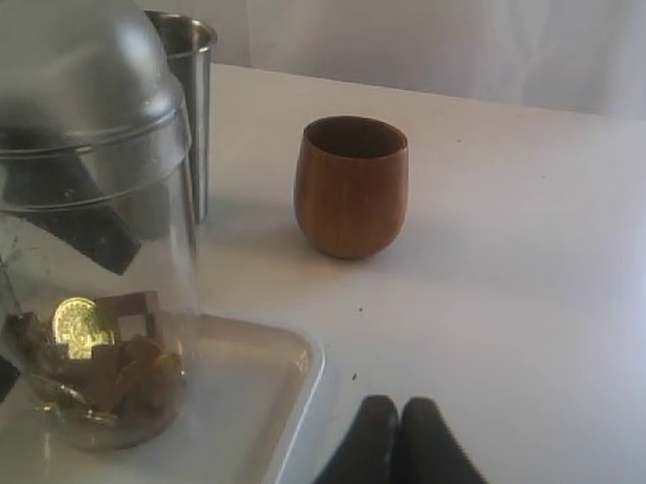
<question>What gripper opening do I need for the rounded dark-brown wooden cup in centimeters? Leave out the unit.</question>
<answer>7.2</answer>
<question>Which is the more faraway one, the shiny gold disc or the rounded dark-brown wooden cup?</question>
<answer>rounded dark-brown wooden cup</answer>
